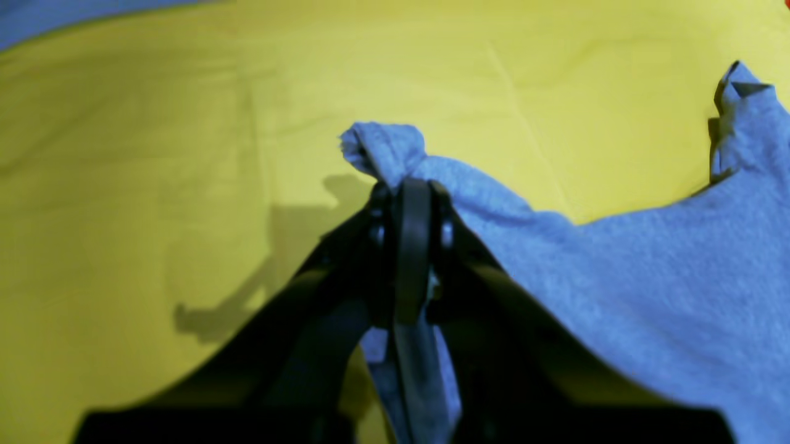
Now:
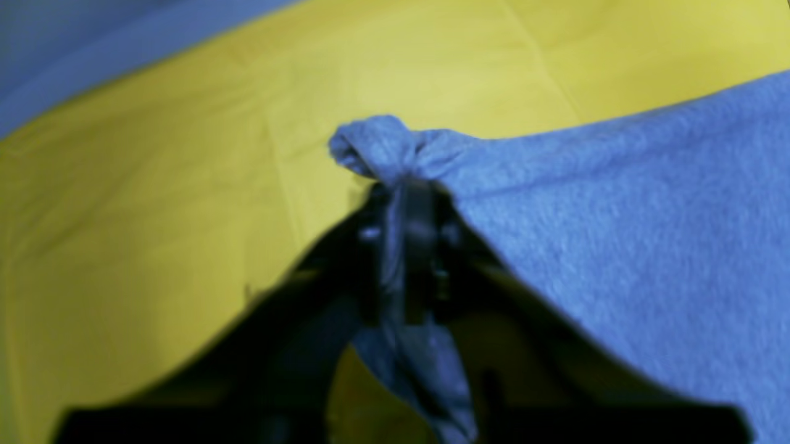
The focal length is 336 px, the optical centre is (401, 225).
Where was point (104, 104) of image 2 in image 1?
[63, 45]
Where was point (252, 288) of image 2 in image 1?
[212, 260]
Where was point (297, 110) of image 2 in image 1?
[283, 93]
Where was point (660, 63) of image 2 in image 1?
[605, 116]
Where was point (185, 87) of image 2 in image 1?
[163, 47]
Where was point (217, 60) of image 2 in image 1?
[204, 28]
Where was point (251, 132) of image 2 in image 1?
[232, 105]
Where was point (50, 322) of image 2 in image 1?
out of view
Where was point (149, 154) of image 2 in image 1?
[110, 106]
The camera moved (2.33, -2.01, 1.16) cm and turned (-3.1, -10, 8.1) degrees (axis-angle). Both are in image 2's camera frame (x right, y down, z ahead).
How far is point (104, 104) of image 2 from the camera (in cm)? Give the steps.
Match in image 1: (63, 45)
Lens distortion: too large to triangulate
Depth by eye ≈ 33.9 cm
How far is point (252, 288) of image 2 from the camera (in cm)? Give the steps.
Match in image 1: (212, 260)
Lens distortion: small
Corrected for the turn = (212, 260) rotated by (3.1, 10, -8.1) degrees = (288, 260)
Parallax in x = 288 − 252 = 36 px
Pixels from centre = 288 − 401 = -113 px
Depth = (focal length × move right − pixels from centre × move ahead) / parallax = (336 × 2.33 − (-113) × 1.16) / 36 = (782.88 − (-131.08)) / 36 = 913.96 / 36 = 25.4 cm
